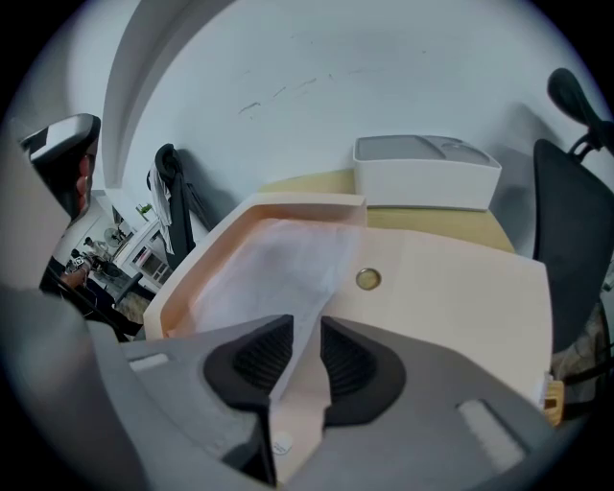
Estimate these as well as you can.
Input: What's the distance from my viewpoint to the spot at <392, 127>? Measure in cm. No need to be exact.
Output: about 27 centimetres
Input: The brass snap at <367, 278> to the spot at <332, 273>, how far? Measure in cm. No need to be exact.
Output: about 4 centimetres
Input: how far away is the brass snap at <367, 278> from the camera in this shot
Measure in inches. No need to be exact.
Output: about 7 inches
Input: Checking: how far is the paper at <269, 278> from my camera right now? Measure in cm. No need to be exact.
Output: about 21 centimetres
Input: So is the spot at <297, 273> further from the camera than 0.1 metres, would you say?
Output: yes
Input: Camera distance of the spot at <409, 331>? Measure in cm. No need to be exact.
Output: about 12 centimetres
